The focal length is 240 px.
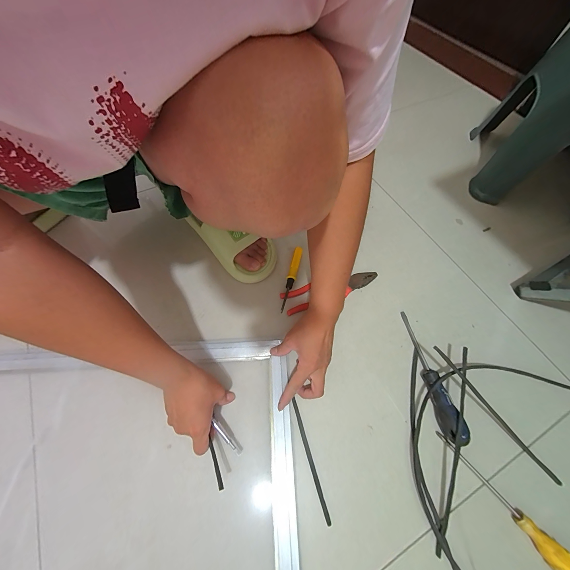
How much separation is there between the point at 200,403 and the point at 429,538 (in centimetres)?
34.9

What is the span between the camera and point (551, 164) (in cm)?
65.3

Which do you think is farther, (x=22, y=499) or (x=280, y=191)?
(x=22, y=499)

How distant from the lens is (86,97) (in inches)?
5.00

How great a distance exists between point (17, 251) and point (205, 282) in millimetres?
301

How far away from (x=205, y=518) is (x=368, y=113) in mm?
510

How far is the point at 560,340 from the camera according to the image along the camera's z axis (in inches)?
17.06

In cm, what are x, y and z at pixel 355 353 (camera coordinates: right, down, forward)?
(12.4, 12.0, 42.6)

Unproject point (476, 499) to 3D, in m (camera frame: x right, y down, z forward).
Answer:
(0.269, 0.300, 0.340)

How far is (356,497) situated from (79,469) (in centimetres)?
39.7

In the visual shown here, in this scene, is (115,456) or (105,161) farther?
(115,456)

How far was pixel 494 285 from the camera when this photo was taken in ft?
1.61

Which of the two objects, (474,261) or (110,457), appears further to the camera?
(474,261)

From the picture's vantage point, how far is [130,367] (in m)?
0.27

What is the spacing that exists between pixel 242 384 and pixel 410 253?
0.43 meters

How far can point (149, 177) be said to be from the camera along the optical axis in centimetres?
32.8

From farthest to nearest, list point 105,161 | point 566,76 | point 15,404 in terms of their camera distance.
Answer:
point 566,76
point 15,404
point 105,161

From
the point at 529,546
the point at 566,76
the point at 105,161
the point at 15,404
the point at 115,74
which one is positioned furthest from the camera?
the point at 566,76

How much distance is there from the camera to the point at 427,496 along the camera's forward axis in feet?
1.11

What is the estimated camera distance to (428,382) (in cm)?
39.1

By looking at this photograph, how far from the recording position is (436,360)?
422 millimetres

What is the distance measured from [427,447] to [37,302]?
0.50 meters

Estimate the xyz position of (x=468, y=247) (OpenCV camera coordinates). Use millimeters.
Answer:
(404, -84, 535)
